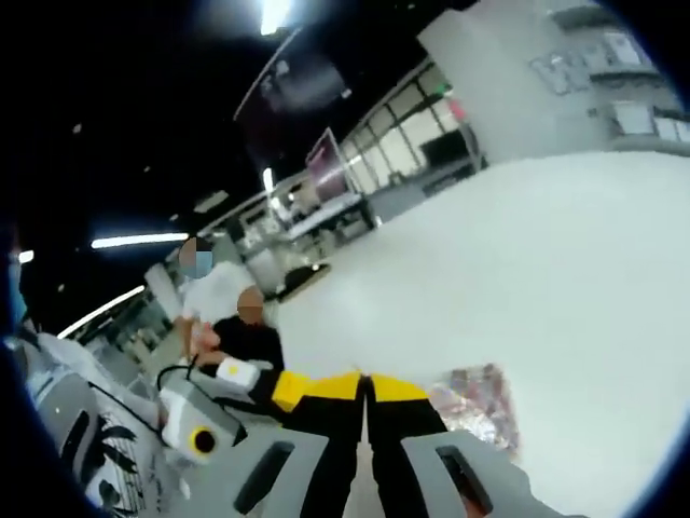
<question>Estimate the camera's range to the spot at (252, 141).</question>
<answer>0.79 m</answer>
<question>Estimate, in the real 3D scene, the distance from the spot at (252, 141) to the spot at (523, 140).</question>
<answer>2.56 m</answer>
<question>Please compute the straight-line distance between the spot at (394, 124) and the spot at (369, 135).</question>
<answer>0.85 m</answer>
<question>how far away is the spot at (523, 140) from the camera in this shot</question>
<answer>1.72 m</answer>
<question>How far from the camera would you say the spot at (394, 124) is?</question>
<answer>3.89 m</answer>
